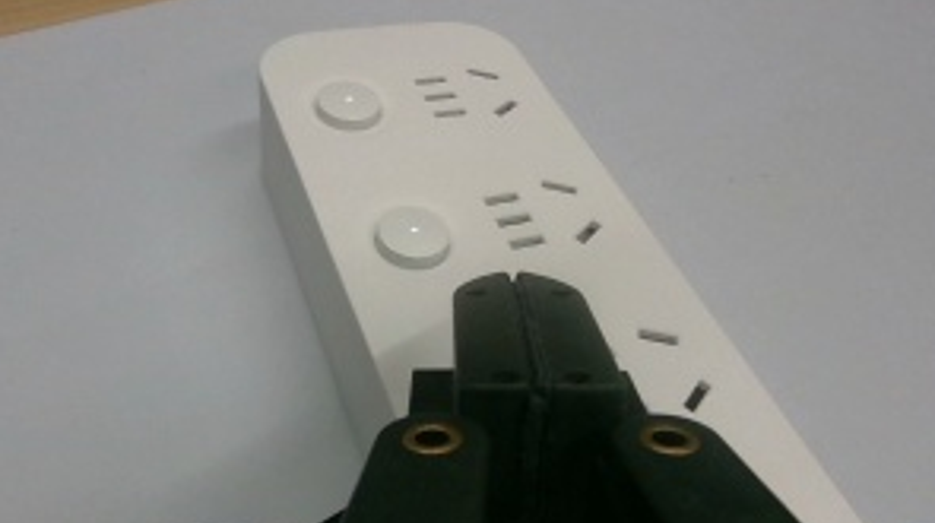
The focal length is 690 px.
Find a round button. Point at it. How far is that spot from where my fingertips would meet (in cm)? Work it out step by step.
Where the fingertips would meet: at (493, 335), depth: about 10.8 cm
Round button: at (413, 236), depth: about 13.7 cm
Forward = object depth - fingertip depth = 13.7 - 10.8 = 2.9 cm
Right of the fingertips: about -1.5 cm
Down from the fingertips: about -2.1 cm
Total distance = sqrt(forward^2 + right^2 + down^2) = sqrt(2.9^2 + (-1.5)^2 + (-2.1)^2) = 3.9 cm
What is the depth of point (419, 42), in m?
0.181
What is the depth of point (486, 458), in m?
0.072
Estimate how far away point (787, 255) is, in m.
0.203
